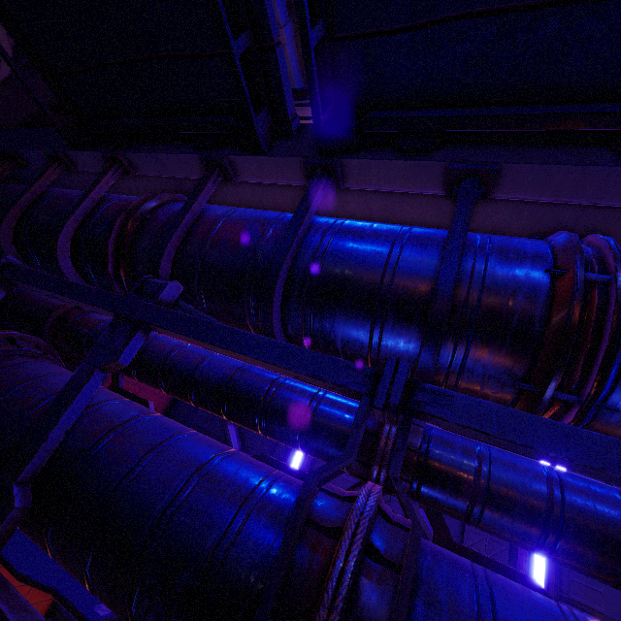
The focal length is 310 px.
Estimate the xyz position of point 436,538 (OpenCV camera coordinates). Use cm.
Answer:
(126, 229, 312)

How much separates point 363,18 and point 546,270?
8.54ft

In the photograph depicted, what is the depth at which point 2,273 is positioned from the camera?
387 cm

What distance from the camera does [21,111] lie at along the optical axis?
765cm

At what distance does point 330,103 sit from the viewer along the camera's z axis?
322 centimetres

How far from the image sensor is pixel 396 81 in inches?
115

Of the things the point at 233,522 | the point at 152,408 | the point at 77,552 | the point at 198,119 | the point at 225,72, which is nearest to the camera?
the point at 233,522

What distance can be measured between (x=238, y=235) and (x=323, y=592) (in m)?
3.14

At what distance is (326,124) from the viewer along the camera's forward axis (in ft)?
10.5

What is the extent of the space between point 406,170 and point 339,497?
9.96ft

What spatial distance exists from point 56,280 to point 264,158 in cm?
276

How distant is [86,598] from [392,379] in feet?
20.3

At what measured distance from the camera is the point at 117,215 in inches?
163

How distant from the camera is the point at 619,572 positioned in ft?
7.06

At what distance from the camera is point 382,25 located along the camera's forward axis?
266 centimetres

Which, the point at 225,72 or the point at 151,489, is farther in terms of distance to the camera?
the point at 225,72

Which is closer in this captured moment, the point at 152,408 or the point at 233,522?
the point at 233,522

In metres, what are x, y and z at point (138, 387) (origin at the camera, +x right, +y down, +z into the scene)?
(-5.13, 2.30, 9.24)

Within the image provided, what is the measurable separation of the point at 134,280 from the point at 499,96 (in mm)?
4510

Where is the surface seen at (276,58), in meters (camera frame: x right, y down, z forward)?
(-0.35, -2.59, 3.20)

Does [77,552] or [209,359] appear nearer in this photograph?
[77,552]

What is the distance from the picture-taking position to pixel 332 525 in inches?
81.7

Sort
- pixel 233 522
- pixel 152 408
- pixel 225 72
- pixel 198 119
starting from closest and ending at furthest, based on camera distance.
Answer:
pixel 233 522 < pixel 225 72 < pixel 198 119 < pixel 152 408
